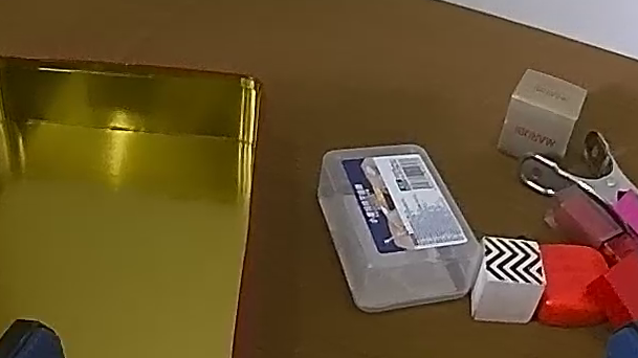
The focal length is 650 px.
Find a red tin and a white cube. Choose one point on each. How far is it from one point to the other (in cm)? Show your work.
Red tin: at (47, 265), depth ≈ 28.9 cm
White cube: at (541, 114), depth ≈ 37.3 cm
Difference across the image ≈ 27.4 cm
Depth difference = 37.3 − 28.9 = 8.4 cm
Total distance = √(difference across the image² + depth difference²) = √(27.4² + 8.4²) = 28.7 cm
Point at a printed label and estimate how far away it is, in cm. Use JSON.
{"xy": [398, 222], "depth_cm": 29.2}
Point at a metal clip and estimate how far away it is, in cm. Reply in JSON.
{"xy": [555, 177], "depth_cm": 36.4}
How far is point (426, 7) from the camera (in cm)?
55.8
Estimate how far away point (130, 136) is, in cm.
36.5
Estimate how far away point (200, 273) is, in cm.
29.8
